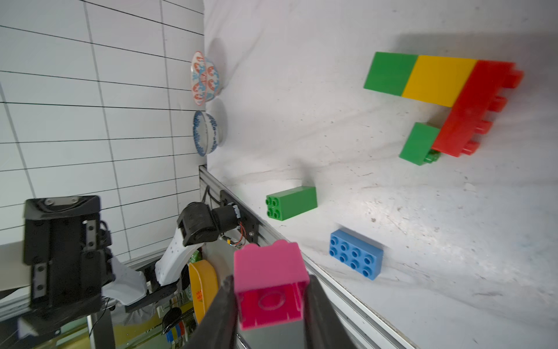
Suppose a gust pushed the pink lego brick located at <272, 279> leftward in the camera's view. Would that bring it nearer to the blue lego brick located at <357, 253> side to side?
no

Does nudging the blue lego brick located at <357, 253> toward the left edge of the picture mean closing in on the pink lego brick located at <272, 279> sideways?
yes

